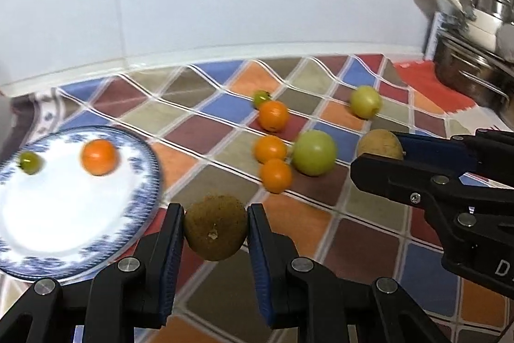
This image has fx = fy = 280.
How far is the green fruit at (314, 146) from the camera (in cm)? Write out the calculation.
Physical size ≈ 4.7 cm
Opposite edges: (314, 129), (314, 176)
Apparent size = 176 - 129 = 47 px
Distance = focal length * physical size / apparent size = 280 * 4.7 / 47 = 28.0 cm
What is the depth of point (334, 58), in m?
0.474
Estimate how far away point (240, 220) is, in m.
0.104
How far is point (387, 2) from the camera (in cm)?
46.5
